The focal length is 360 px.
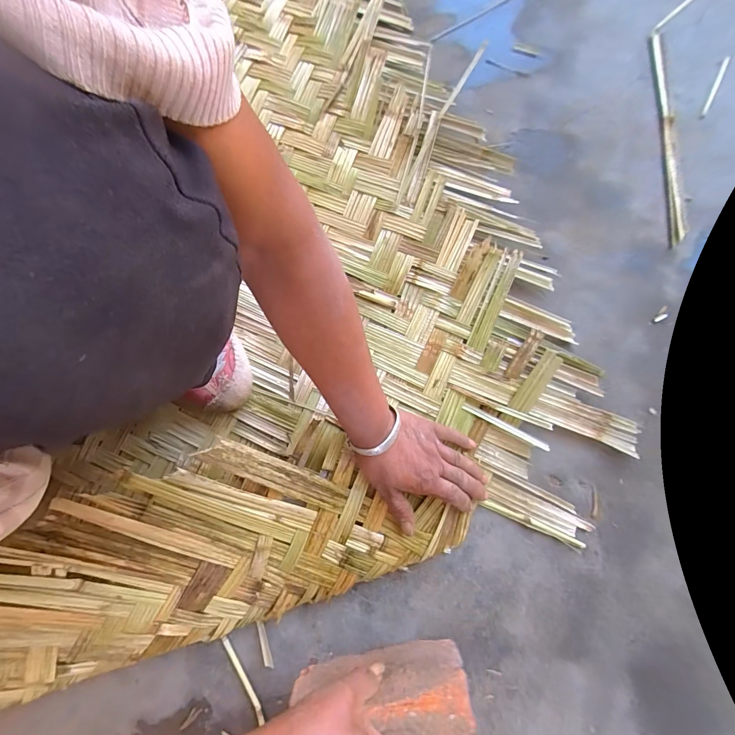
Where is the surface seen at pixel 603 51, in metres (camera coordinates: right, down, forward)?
(0.324, -0.435, 0.492)

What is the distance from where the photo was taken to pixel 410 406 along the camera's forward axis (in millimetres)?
436

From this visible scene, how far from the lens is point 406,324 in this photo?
451 millimetres

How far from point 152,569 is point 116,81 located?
39.7 centimetres

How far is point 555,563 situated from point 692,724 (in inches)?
7.78

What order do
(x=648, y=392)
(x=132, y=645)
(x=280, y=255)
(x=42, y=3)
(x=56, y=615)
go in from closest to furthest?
(x=42, y=3) → (x=280, y=255) → (x=56, y=615) → (x=132, y=645) → (x=648, y=392)

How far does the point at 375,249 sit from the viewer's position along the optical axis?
1.521ft

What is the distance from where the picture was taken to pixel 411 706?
0.291 m

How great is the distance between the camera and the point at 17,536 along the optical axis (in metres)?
0.309

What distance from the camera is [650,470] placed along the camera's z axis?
415mm

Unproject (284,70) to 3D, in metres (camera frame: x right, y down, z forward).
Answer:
(-0.116, -0.416, 0.503)

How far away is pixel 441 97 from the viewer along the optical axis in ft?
1.556

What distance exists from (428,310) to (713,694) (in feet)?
1.657

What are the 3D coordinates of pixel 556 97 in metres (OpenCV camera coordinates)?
(0.257, -0.366, 0.486)

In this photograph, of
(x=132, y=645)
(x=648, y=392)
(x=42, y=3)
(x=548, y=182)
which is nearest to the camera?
(x=42, y=3)

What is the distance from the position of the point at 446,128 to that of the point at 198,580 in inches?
23.62

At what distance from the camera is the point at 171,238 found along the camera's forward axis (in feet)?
0.330

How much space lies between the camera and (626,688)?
381 millimetres

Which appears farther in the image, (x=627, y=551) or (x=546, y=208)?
(x=546, y=208)

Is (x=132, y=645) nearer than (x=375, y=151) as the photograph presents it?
Yes

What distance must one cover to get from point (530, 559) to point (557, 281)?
33.4 cm

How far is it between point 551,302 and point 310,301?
0.335 metres

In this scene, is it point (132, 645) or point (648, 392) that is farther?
point (648, 392)
